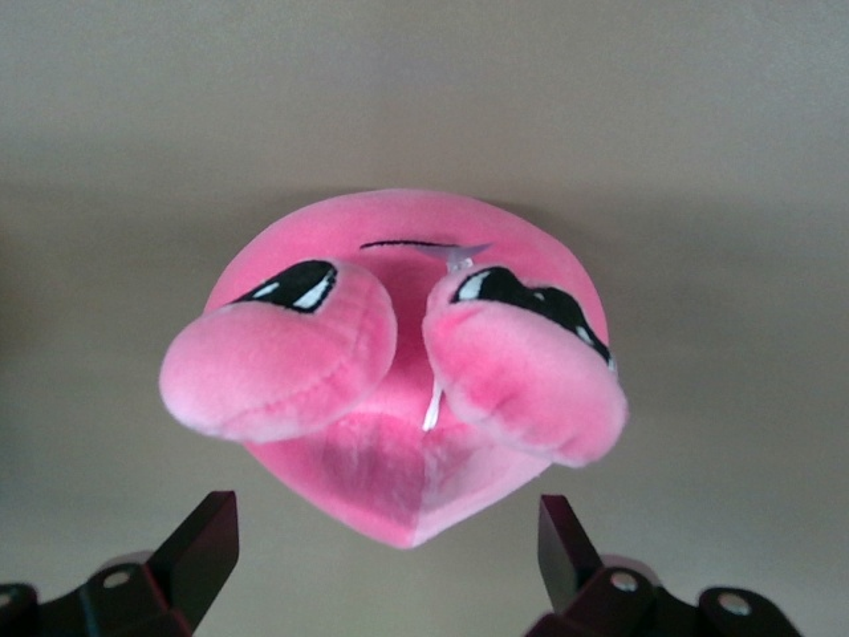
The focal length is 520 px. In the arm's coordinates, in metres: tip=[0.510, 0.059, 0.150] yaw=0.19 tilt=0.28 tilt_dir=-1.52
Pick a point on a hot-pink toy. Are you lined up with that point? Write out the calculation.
Hot-pink toy: pixel (402, 351)
Going straight down, the gripper lands at: (395, 495)
Gap right in the image ≈ 0.004 m
Gap up in the image ≈ 0.055 m
Image right, in the arm's axes = (cos(yaw), sin(yaw)) = (cos(0.19), sin(0.19)) = (0.982, 0.189)
Image up, in the arm's axes = (-sin(yaw), cos(yaw)) = (-0.189, 0.982)
Move = gap right × image right + gap up × image up = 0.004 × (0.982, 0.189) + 0.055 × (-0.189, 0.982) = (-0.006, 0.055) m
Target = tip + move = (0.510, 0.059) + (-0.006, 0.055) = (0.504, 0.114) m
Distance to move = √((-0.006)² + 0.055²) = 0.055 m
Lined up (within 0.02 m)? 0.055 ≥ 0.02, so no
